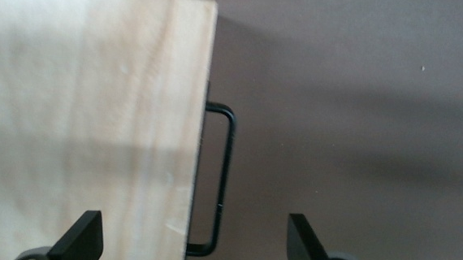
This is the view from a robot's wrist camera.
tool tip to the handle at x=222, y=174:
0.16 meters
